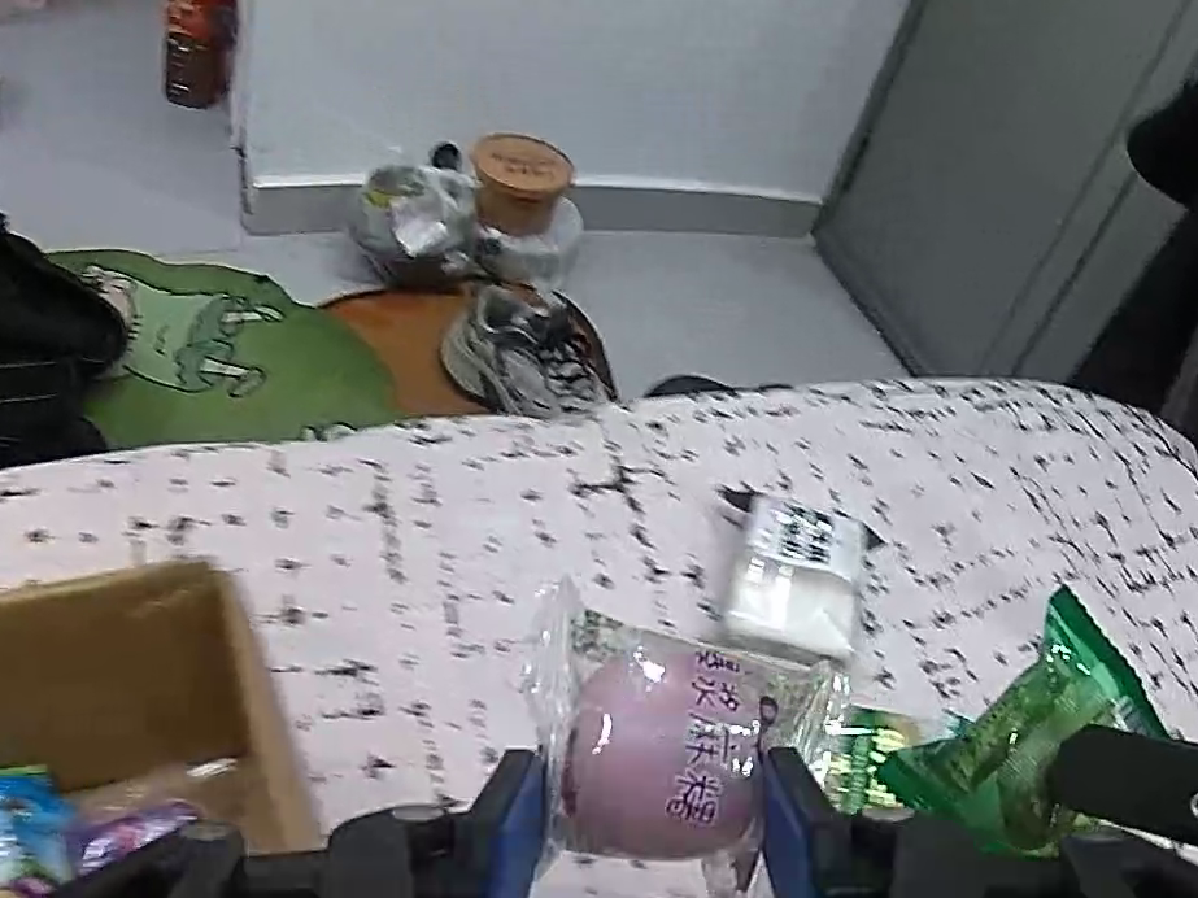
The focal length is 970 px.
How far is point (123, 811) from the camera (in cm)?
23.9
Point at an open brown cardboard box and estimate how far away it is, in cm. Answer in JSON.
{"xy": [4, 676], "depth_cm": 21.3}
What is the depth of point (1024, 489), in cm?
45.0
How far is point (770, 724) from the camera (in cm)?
15.0
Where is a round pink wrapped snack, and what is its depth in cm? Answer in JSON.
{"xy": [666, 780], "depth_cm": 14.3}
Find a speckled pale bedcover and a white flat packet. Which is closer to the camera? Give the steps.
Speckled pale bedcover: at (990, 482), depth ≈ 45.2 cm
White flat packet: at (796, 572), depth ≈ 37.1 cm
Compare the depths: 37.1 < 45.2
Answer: white flat packet
